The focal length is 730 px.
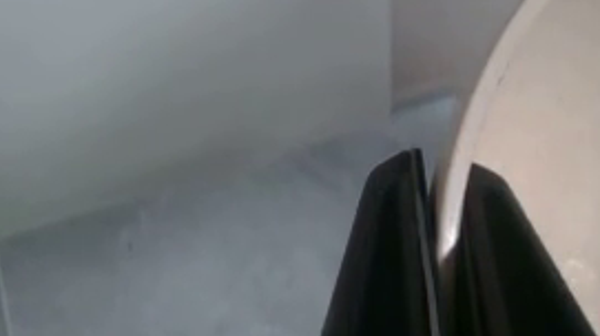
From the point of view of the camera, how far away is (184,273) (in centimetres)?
74.2

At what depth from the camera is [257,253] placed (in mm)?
741

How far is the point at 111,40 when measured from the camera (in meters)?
0.43

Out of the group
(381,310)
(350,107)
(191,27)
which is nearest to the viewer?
(381,310)

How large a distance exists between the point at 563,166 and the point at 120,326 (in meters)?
0.64

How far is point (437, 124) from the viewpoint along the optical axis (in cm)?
76.5

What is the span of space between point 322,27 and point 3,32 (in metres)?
0.19

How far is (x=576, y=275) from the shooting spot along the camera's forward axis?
0.16 m

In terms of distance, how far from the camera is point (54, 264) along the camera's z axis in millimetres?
753

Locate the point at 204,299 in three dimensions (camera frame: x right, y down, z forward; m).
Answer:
(-0.094, 0.132, 0.734)

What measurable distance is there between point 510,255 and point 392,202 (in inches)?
0.73

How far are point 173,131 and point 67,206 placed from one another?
5.77 inches

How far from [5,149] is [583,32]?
450 mm

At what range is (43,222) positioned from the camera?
660mm

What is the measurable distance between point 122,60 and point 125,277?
34.7 cm

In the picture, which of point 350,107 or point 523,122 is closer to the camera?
point 523,122

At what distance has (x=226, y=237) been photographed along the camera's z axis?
74.7 cm

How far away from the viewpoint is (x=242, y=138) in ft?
2.01

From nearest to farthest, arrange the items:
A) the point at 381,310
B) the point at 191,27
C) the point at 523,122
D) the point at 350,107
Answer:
the point at 381,310, the point at 523,122, the point at 191,27, the point at 350,107

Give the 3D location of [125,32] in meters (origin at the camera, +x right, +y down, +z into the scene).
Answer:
(-0.096, -0.075, 0.423)

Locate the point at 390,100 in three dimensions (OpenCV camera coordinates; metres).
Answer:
(0.079, -0.058, 0.626)
